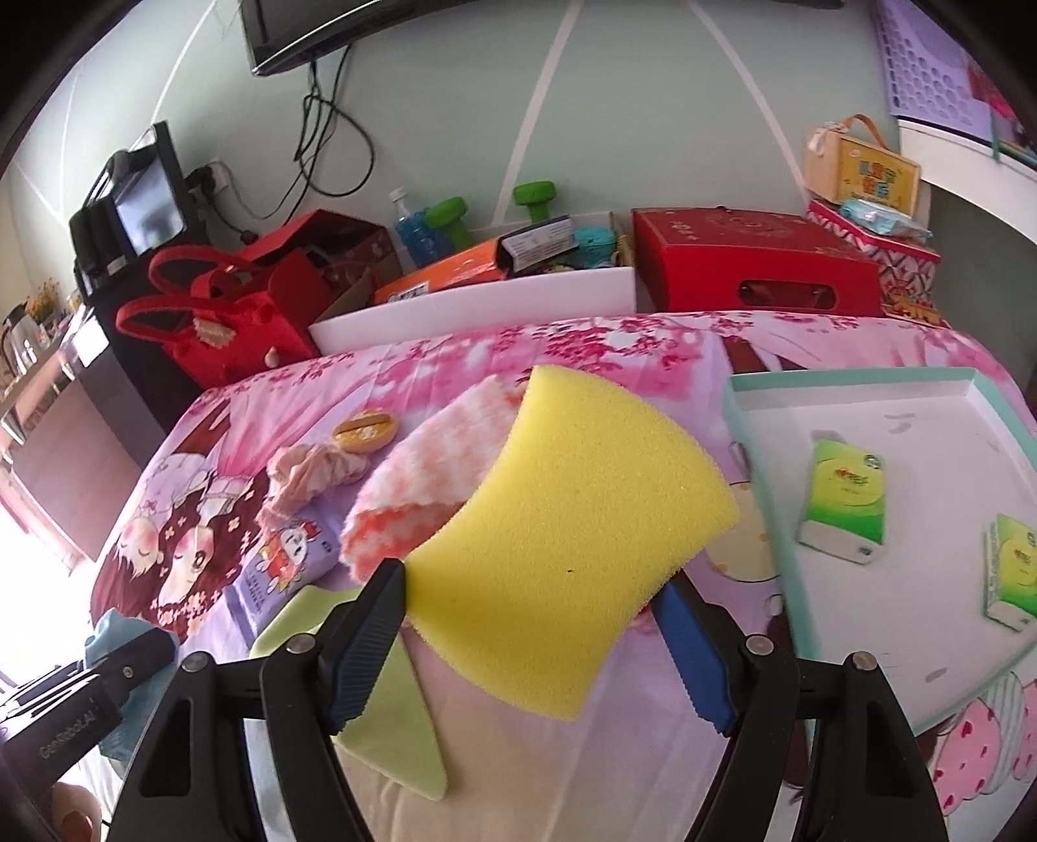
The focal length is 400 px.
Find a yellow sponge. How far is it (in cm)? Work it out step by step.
Location: (595, 498)
Opposite edges: (478, 488), (647, 601)
Size in the image = √((647 − 478)² + (601 − 488)²) = 203 px
Actual size ≈ 5.6 cm
Depth = focal length × actual size ÷ size in the image = 400 × 5.6 ÷ 203 = 11.0 cm
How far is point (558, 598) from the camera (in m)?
0.100
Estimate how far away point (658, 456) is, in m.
0.104
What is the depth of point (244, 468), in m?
0.316
